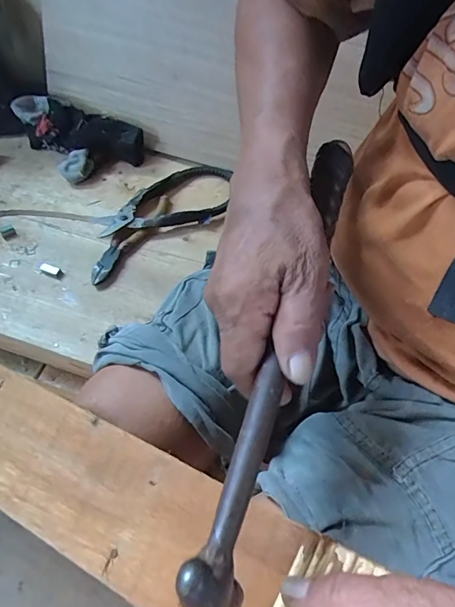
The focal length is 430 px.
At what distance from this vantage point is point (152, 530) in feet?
0.818

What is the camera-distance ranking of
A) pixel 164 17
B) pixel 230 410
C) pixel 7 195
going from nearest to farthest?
pixel 230 410 → pixel 164 17 → pixel 7 195

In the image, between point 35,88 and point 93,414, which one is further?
point 35,88

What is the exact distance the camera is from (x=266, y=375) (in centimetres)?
21.8

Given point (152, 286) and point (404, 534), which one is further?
point (152, 286)

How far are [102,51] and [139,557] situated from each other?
0.604 meters

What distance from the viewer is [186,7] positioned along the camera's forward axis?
558 millimetres

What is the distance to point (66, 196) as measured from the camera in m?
0.621

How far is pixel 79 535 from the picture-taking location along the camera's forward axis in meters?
0.257

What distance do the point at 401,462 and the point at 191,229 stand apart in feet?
1.351

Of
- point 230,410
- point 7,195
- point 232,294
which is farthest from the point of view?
point 7,195

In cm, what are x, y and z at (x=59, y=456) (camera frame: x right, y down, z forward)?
(-11.1, 10.1, 28.1)

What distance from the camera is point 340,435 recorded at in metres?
0.312

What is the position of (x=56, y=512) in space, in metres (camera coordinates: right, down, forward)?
(-0.106, 0.130, 0.265)

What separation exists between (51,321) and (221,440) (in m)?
0.306

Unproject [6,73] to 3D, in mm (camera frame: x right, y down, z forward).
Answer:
(-326, -339, 628)

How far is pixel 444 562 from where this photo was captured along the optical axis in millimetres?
254

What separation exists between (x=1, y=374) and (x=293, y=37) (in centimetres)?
31.6

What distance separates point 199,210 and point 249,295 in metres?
0.409

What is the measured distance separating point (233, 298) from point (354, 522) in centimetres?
16.0

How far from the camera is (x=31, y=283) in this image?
54.2 cm

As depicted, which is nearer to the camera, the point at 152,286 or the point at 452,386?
the point at 452,386

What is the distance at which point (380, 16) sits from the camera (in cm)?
22.9
